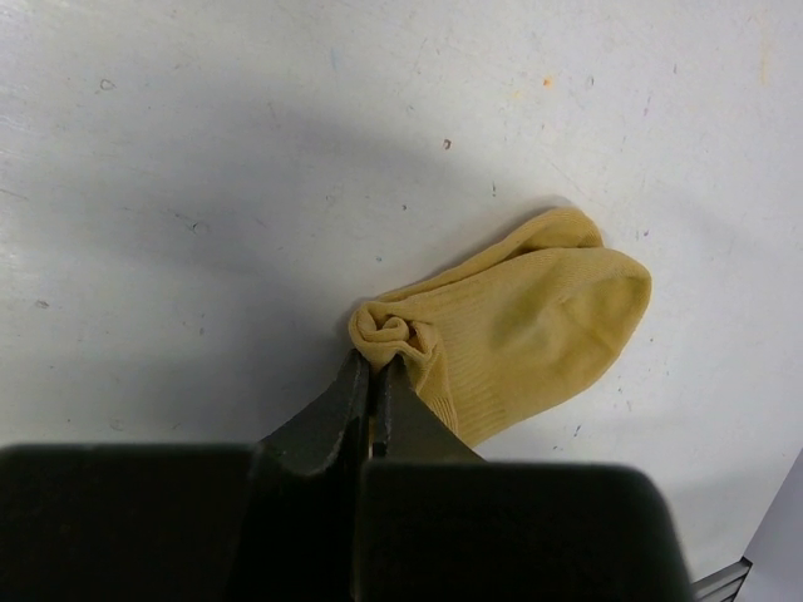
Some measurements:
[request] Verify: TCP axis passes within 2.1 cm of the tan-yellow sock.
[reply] no
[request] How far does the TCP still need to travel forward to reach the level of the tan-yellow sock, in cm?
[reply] The forward distance from the fingertips along the approach axis to the tan-yellow sock is 2 cm.
